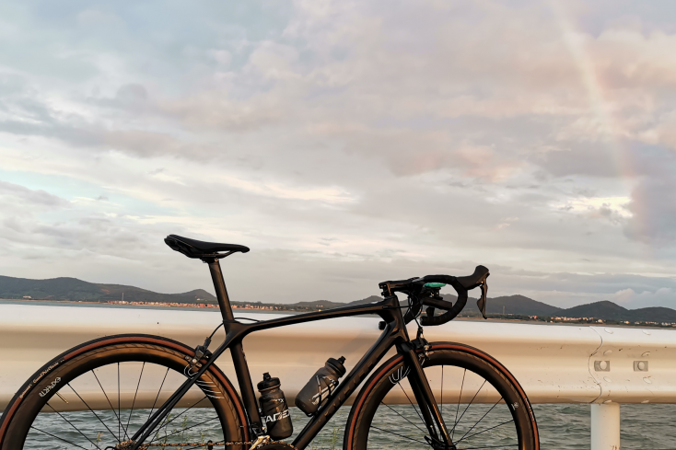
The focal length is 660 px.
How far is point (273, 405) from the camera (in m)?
2.934
